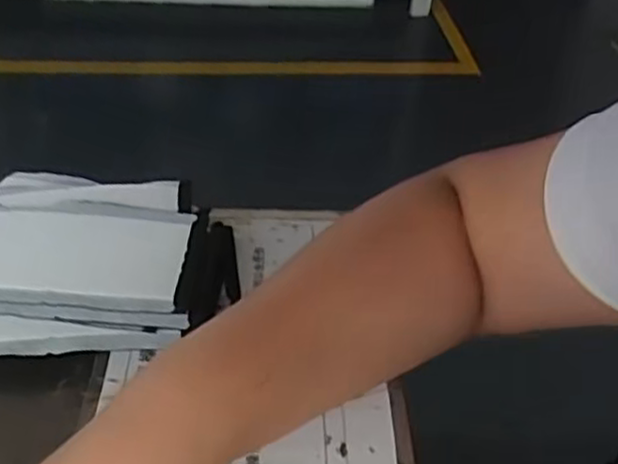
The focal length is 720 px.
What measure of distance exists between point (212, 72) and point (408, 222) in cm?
230.4

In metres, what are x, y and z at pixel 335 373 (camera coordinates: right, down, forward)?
(0.011, 0.058, 0.295)

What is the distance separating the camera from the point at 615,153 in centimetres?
28.1

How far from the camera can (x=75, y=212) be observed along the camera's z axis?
398mm

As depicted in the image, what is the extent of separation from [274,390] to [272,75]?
92.56 inches

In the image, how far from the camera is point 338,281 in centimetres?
31.4

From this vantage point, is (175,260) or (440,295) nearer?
(440,295)

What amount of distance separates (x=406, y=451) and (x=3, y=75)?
2.646m

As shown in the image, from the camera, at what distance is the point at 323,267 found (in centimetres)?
32.0

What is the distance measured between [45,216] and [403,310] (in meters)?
0.213

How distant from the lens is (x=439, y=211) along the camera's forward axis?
33.8 cm

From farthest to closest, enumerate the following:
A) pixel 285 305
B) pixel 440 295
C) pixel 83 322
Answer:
pixel 83 322 → pixel 440 295 → pixel 285 305

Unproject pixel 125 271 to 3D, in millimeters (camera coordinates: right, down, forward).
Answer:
(-97, 21, 372)

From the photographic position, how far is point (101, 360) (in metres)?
0.363

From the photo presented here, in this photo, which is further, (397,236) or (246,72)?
(246,72)

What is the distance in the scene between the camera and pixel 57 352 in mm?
357

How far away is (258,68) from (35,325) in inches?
87.23

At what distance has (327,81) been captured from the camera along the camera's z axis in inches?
102.81

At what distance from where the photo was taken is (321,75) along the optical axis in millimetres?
2550

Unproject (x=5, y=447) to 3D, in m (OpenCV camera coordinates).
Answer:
(-0.143, 0.102, 0.330)

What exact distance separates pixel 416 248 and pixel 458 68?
97.55 inches

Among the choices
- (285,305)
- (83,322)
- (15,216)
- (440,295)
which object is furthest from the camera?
(15,216)

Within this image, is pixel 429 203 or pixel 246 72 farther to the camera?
pixel 246 72
